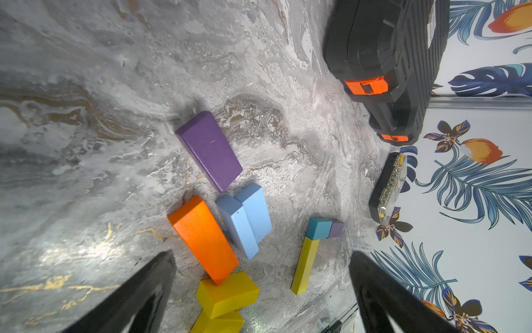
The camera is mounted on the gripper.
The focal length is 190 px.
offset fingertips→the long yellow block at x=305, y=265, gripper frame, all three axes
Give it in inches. Right: 2.8 in, down: 7.8 in, forward: 5.3 in.
